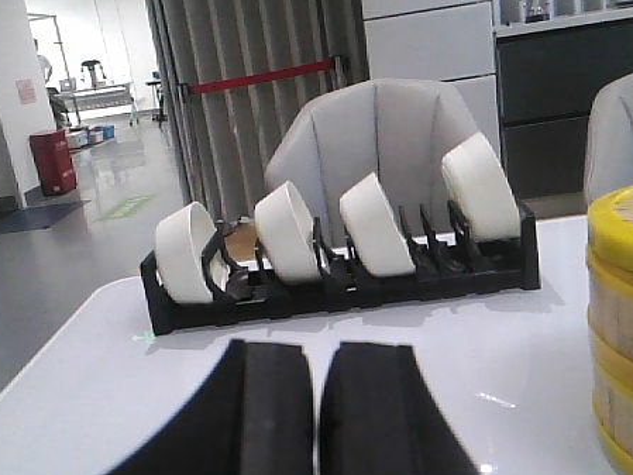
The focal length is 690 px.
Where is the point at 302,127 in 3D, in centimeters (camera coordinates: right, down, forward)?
(-3.1, -24.6, 154.2)

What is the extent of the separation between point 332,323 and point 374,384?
0.592 metres

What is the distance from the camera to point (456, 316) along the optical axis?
667 millimetres

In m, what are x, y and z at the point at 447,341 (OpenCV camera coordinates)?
(0.117, 0.093, 0.617)

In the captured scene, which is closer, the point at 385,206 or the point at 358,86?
the point at 385,206

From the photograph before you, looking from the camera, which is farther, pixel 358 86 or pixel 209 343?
pixel 358 86

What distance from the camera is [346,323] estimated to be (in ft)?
2.253

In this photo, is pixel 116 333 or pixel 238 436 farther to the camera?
pixel 116 333

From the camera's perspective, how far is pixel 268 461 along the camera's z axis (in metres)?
0.087

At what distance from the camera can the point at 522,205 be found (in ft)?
2.305

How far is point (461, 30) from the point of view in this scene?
10.406 ft

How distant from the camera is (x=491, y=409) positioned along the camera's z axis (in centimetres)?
50.2

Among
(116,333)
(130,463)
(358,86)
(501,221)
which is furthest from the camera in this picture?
(358,86)

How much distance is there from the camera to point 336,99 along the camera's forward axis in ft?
5.150

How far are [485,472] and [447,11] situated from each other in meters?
3.003

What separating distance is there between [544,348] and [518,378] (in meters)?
0.056

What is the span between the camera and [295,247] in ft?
2.333

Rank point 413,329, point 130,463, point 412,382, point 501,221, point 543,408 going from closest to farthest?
point 130,463
point 412,382
point 543,408
point 413,329
point 501,221

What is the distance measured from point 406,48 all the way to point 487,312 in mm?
2751

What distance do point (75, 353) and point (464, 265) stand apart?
416 mm

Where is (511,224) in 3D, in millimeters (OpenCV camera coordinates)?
(195, -13, 695)

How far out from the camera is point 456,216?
755 millimetres
